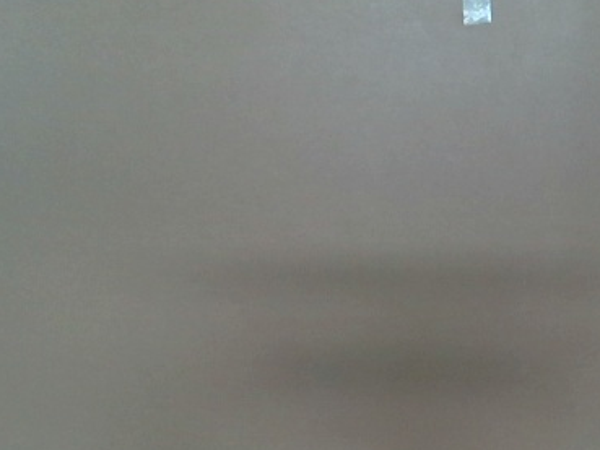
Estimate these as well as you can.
how far away is pixel (x=353, y=208) from the camera in this shot

61.1 cm

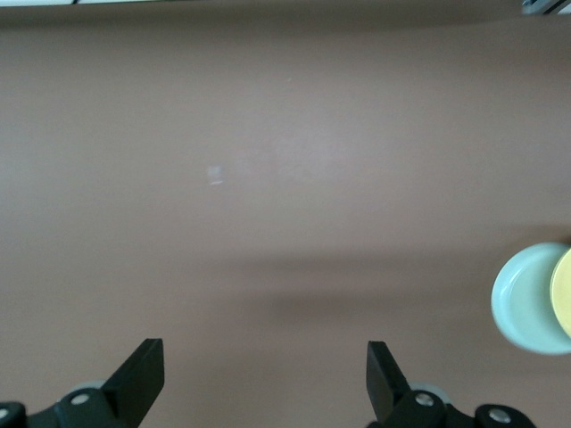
how far away is pixel (x=375, y=215) from the camera in this shot

56.7 cm

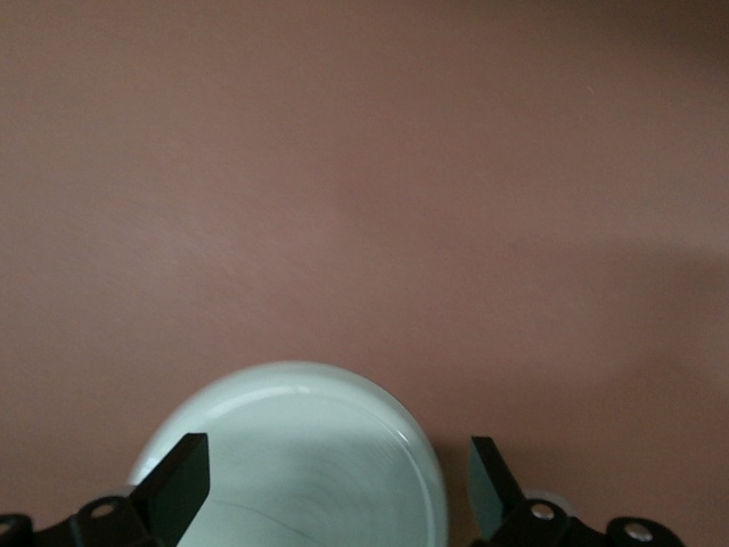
how far away is pixel (x=145, y=192) from the camera in this shot

26.8 cm

